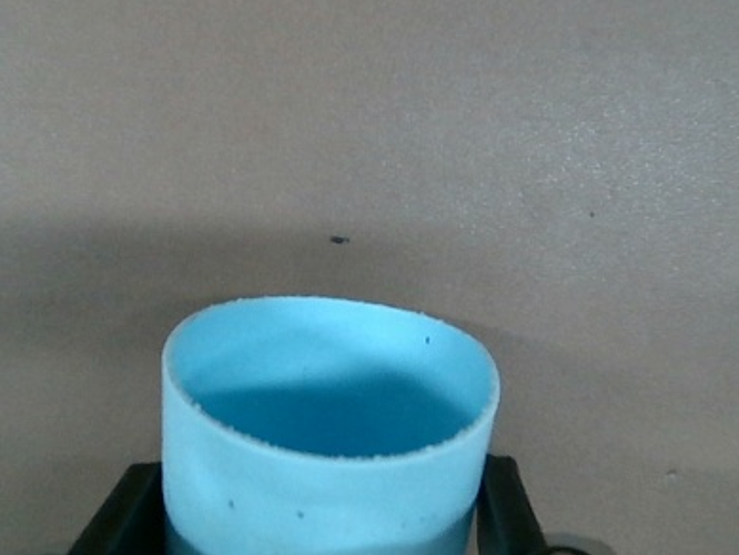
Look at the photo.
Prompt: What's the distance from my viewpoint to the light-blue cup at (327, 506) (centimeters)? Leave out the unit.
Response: 12.4

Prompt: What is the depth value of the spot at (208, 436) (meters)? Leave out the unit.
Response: 0.127

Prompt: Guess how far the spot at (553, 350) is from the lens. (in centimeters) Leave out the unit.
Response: 18.6

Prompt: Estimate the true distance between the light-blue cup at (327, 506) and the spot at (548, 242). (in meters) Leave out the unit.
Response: 0.091

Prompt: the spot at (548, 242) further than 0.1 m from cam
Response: yep

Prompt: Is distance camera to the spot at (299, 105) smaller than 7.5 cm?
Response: nope

